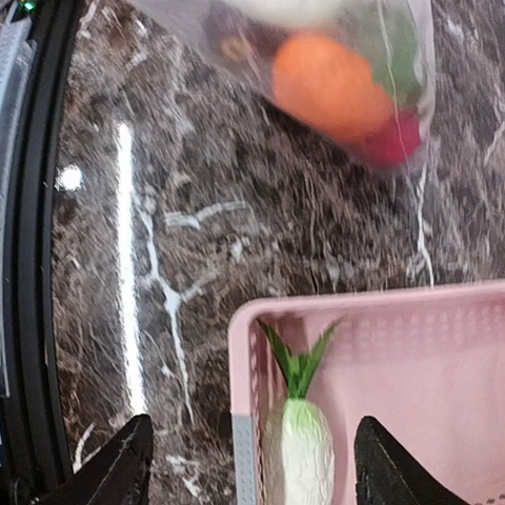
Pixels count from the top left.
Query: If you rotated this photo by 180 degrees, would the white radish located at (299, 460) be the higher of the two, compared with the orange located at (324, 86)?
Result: yes
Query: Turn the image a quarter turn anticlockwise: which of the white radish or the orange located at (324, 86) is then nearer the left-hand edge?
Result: the orange
